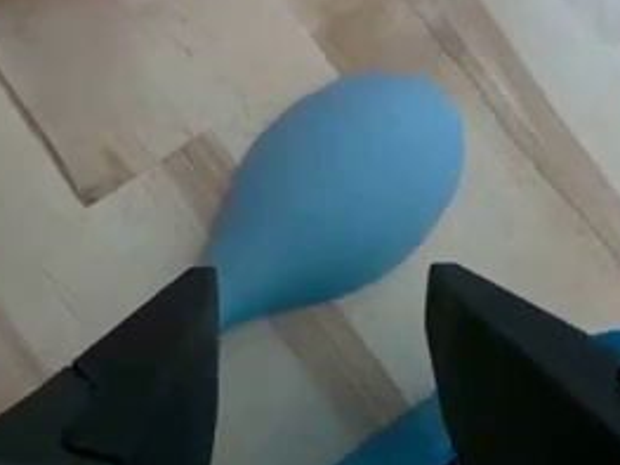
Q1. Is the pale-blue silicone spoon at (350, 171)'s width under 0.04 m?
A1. nope

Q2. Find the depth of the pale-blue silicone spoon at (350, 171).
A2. approximately 22.3 cm

